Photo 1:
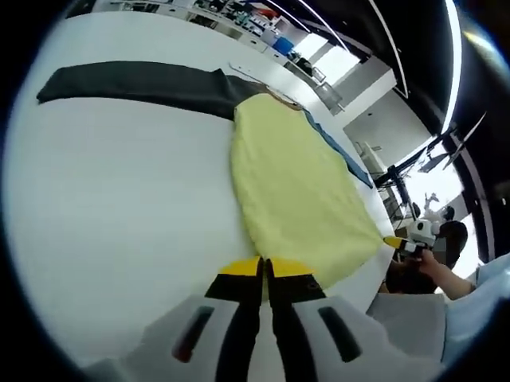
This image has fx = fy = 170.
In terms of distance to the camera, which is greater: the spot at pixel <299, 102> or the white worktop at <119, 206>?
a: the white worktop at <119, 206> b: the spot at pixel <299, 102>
b

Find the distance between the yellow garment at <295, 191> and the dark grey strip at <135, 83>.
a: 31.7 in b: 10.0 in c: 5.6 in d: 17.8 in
b

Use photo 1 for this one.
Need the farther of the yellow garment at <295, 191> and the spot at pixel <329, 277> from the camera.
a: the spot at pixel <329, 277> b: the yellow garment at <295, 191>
b

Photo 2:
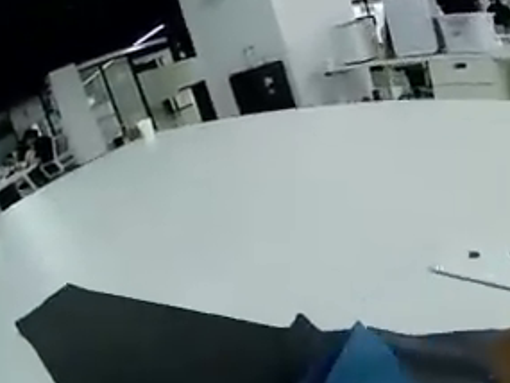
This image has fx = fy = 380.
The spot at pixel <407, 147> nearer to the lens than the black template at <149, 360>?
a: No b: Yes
a

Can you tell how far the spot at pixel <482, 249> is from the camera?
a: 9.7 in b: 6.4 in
a

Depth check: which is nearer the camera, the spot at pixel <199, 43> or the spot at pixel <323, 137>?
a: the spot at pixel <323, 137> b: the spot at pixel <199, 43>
a

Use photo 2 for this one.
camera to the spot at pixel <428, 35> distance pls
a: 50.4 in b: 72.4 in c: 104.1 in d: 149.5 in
b

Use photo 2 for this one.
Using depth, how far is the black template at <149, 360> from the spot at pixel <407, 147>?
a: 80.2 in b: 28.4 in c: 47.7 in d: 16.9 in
d

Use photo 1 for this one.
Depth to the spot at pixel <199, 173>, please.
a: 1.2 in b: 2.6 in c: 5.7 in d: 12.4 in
c

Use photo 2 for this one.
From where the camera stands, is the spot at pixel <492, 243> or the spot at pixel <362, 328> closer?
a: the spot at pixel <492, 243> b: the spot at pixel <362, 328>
b

